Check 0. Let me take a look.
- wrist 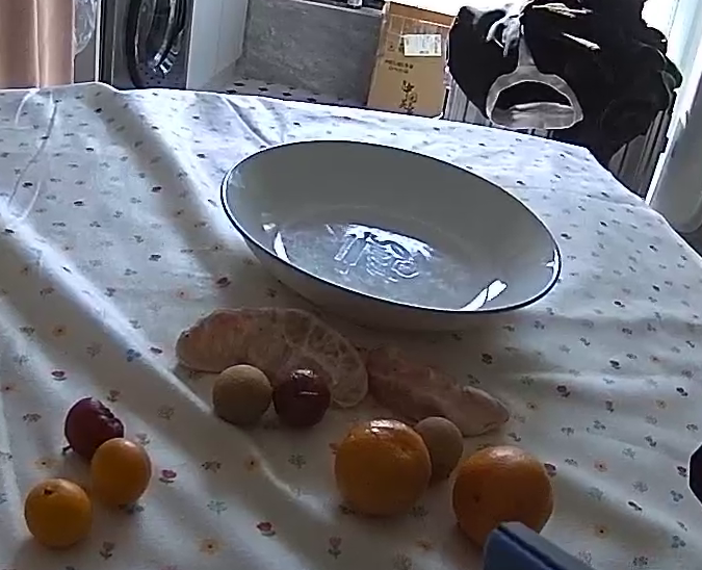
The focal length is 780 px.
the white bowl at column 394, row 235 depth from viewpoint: 51.1 cm
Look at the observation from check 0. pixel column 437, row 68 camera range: 259.0 cm
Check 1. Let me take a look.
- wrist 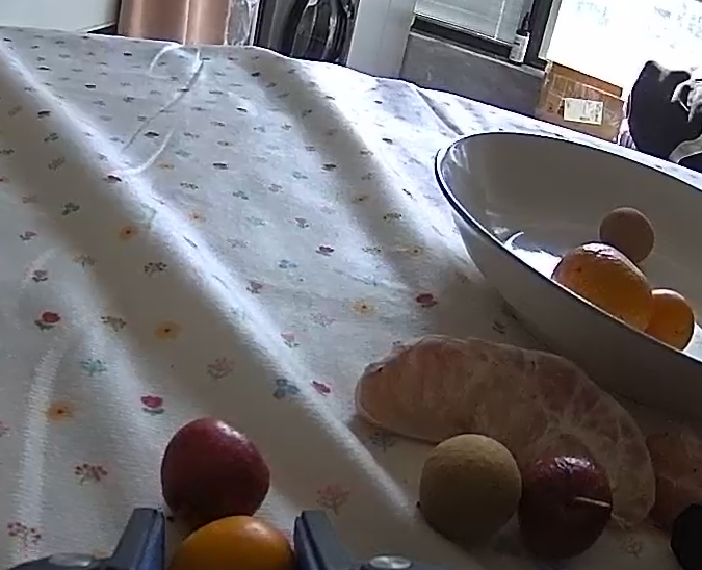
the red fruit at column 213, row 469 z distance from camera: 16.5 cm
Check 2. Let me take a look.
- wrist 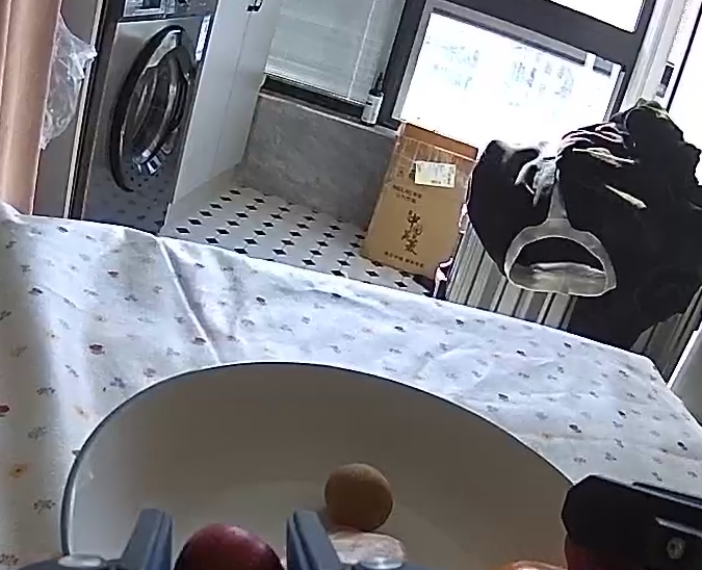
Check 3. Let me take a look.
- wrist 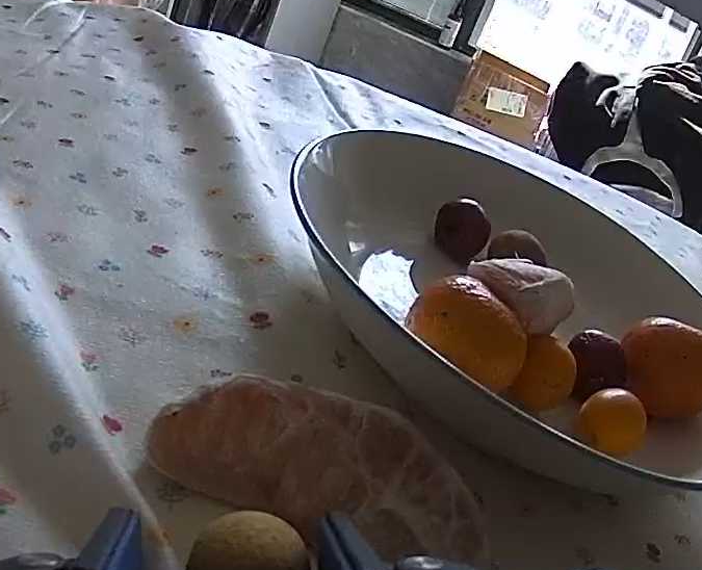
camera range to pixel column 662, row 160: 120.6 cm
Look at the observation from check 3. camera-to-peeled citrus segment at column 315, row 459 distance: 18.8 cm
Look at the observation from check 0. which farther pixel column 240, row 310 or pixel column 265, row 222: Pixel column 265, row 222
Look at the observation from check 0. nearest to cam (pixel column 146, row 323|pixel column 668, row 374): Pixel column 146, row 323
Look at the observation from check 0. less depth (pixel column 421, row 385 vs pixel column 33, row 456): Pixel column 33, row 456
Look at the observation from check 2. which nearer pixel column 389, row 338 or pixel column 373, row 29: Pixel column 389, row 338
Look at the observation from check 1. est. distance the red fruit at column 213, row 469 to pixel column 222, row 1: 128.5 cm
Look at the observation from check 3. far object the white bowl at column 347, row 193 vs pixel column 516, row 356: The white bowl at column 347, row 193
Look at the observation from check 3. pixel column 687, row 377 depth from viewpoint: 27.2 cm
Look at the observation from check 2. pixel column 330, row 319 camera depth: 46.2 cm
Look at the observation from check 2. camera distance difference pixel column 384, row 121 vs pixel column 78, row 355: 247.3 cm
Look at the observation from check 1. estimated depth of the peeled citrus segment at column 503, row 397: 22.2 cm
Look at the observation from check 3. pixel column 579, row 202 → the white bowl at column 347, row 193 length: 13.2 cm
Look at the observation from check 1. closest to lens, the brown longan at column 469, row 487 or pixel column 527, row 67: The brown longan at column 469, row 487
